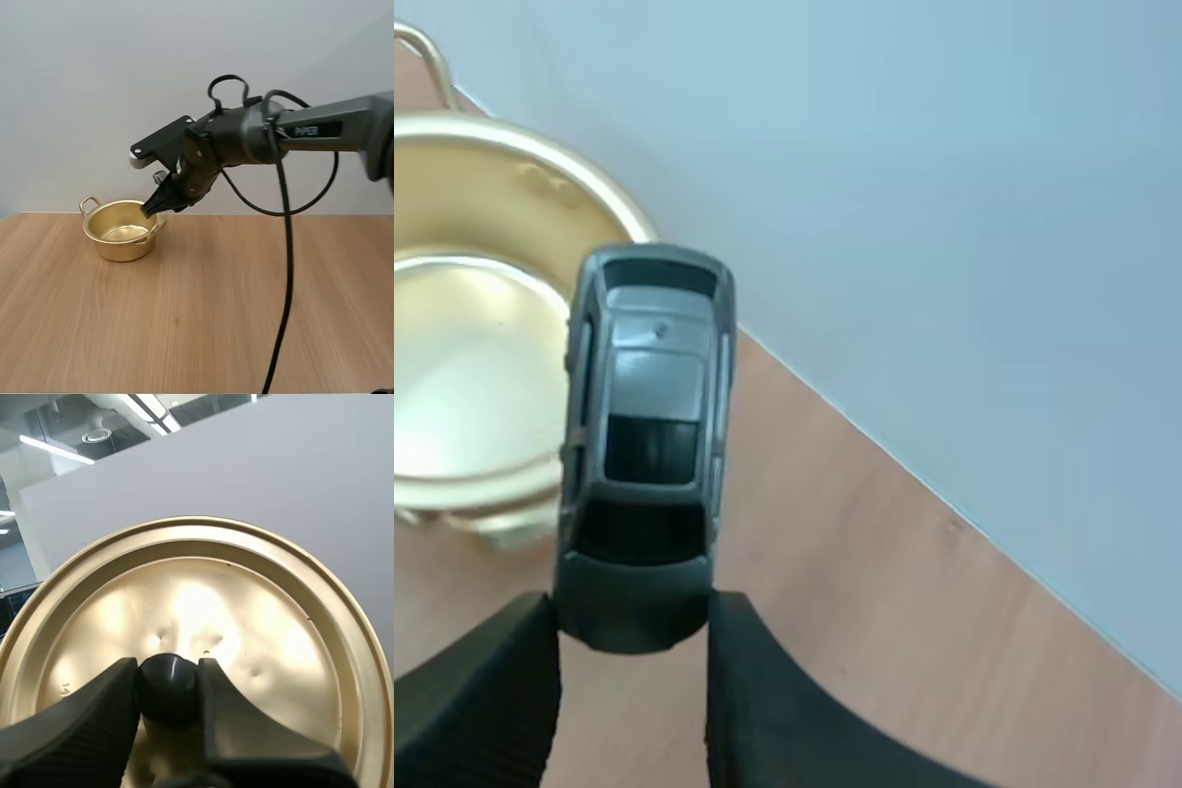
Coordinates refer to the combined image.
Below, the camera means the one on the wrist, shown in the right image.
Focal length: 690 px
Q1. What gripper opening do I need for the small dark grey toy car located at (642, 445)?
A. 5.4cm B. 24.6cm C. 2.5cm D. 11.5cm
A1. C

Q2. length the small dark grey toy car located at (642, 445) please
A. 44.2cm B. 6.6cm C. 23.5cm D. 12.5cm
A2. B

Q3. Depth estimate for the small dark grey toy car located at (642, 445), please.
A. 10.6cm B. 21.7cm C. 2.5cm D. 5.2cm
A3. A

